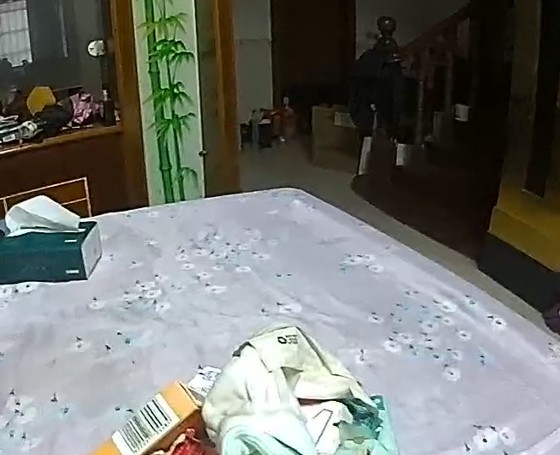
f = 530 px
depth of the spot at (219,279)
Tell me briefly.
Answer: About 64.3 centimetres.
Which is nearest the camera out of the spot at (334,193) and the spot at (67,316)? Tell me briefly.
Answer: The spot at (67,316).
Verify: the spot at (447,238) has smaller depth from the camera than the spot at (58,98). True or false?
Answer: False.
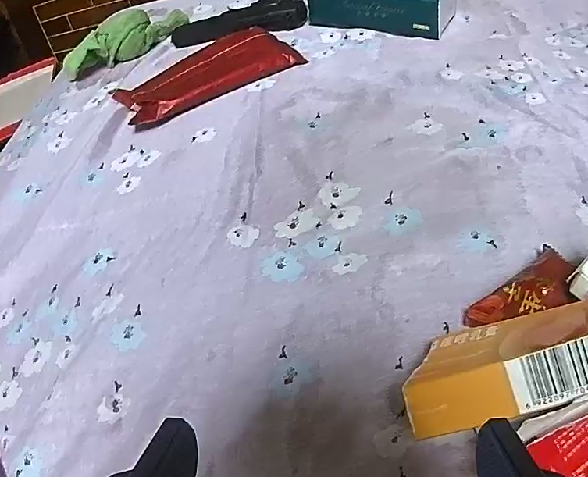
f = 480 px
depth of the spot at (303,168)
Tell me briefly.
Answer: About 34.0 centimetres.
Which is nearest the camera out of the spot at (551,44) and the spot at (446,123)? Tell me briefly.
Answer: The spot at (446,123).
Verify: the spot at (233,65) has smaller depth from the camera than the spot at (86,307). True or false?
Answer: False.
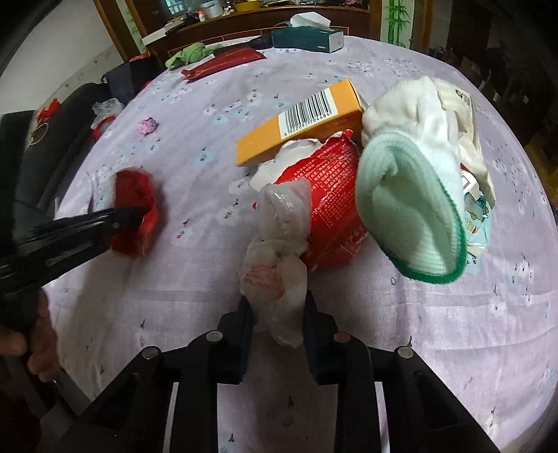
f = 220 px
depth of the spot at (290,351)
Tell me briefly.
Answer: About 12.3 centimetres.
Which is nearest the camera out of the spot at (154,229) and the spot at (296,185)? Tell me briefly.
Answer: The spot at (296,185).
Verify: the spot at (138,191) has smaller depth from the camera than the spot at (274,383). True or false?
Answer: False.
